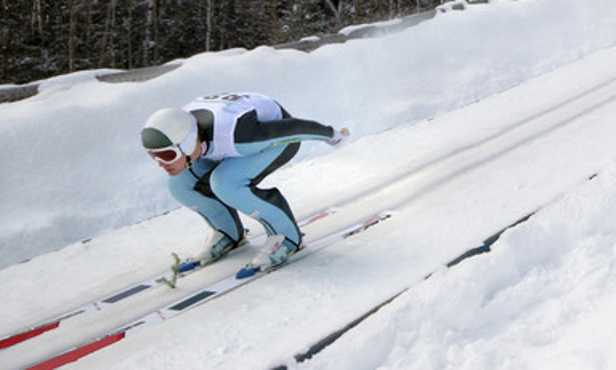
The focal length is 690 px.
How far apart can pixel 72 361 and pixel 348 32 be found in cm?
746

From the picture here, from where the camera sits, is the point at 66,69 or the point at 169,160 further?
the point at 66,69

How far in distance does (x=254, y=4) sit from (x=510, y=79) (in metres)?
14.4

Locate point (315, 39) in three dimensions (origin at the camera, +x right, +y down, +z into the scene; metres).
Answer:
(0.10, -2.04, 9.63)

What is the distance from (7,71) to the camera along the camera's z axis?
17332mm

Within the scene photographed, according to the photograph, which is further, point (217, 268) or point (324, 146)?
point (324, 146)

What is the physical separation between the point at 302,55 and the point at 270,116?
4490 millimetres

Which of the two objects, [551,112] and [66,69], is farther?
[66,69]

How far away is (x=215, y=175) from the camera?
14.7 feet

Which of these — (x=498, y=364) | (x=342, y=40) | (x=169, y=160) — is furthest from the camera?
(x=342, y=40)

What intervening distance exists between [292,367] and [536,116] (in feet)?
18.6

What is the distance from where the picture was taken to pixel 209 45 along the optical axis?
21.0 m

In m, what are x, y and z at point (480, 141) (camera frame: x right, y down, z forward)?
(1.83, -0.46, 7.37)

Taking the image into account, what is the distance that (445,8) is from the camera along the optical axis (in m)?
12.1

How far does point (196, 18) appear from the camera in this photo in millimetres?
22301

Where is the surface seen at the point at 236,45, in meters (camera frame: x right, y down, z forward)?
(-2.34, -4.56, 22.45)

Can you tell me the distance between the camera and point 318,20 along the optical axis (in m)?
20.6

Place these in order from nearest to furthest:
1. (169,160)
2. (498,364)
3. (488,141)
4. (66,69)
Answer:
(498,364), (169,160), (488,141), (66,69)

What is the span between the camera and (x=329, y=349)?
136 inches

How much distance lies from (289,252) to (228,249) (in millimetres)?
550

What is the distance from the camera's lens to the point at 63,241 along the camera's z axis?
19.5 ft

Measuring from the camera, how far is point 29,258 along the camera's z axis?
5.60 m

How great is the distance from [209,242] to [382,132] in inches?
152
